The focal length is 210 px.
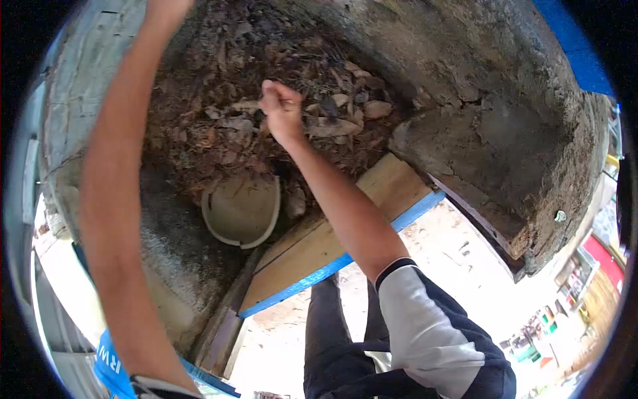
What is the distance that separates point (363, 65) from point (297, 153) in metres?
0.42

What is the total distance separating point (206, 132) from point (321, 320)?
2.448ft

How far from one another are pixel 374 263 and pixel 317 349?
0.39 m

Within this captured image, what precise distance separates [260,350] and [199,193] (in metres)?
2.35

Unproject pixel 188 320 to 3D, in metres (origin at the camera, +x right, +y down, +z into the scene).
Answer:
(-0.457, 0.394, 0.505)

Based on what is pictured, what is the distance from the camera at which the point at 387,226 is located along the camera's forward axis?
302 millimetres

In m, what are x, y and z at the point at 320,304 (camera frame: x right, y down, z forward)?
(-0.006, 0.339, 0.637)

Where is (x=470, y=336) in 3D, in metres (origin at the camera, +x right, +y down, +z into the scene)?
(0.176, 0.155, 0.154)

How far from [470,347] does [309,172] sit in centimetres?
34.5

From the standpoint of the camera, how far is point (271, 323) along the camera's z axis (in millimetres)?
1775

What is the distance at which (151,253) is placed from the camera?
1.745 ft

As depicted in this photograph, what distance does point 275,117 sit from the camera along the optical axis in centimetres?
32.3

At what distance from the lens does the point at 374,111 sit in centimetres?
55.4

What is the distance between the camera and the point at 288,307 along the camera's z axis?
1.58 meters

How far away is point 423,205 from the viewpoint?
1.077ft

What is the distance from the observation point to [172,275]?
1.854ft

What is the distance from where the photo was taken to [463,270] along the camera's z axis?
128.5 cm
